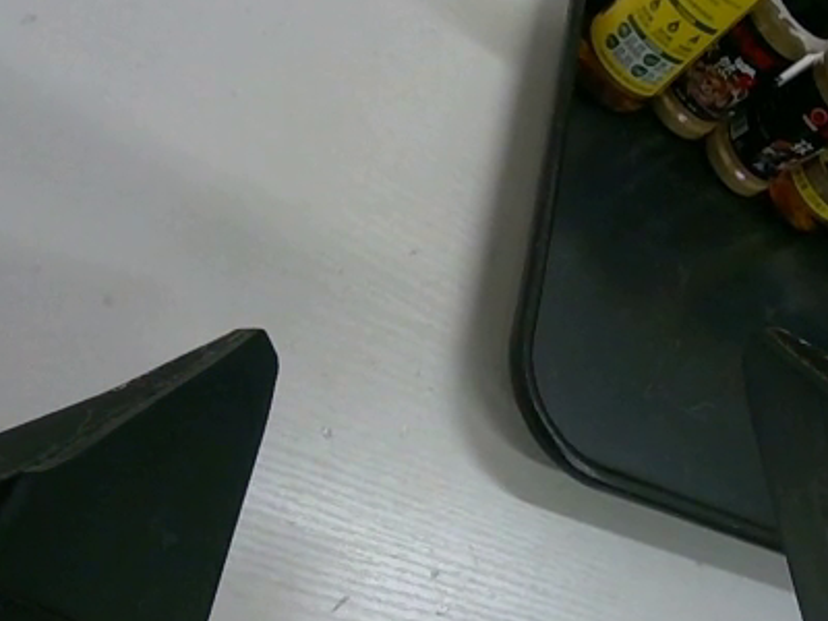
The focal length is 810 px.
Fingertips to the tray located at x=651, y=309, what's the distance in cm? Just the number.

18.4

